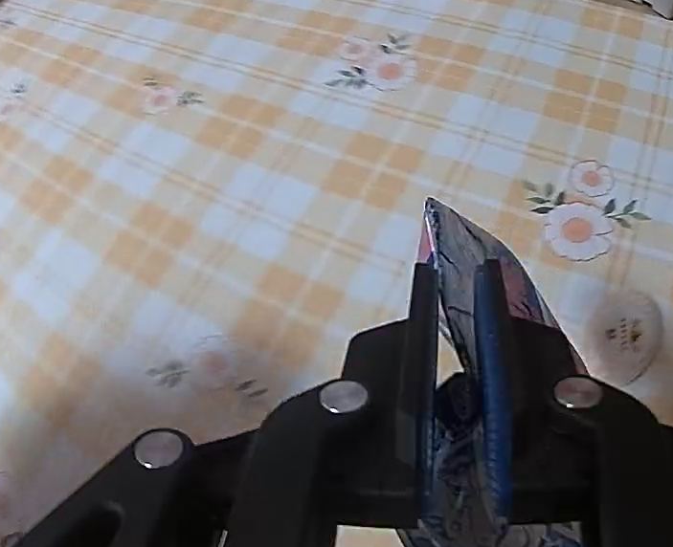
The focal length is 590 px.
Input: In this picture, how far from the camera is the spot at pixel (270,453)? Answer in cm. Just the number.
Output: 7.7
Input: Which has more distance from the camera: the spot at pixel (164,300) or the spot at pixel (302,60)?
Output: spot at pixel (302,60)
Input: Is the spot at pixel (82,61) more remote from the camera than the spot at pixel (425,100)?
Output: Yes.
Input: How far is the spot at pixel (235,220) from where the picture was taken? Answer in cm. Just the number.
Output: 35.6
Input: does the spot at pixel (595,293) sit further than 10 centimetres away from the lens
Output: Yes.
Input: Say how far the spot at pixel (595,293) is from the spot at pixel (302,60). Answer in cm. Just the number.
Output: 26.8
